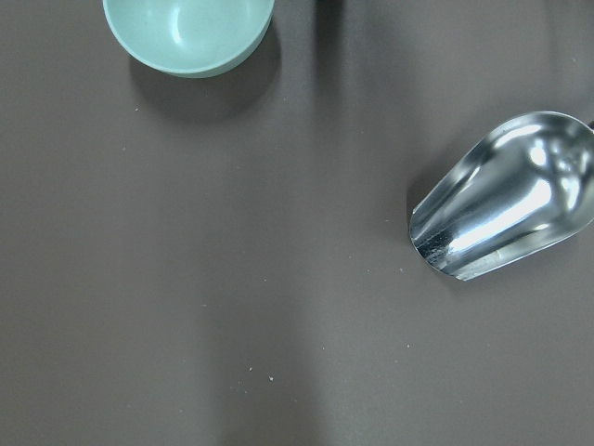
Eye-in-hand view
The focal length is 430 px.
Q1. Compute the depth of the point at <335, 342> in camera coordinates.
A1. 36.1cm

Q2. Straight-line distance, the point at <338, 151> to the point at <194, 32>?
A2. 16.3cm

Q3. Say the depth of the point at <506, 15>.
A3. 36.2cm

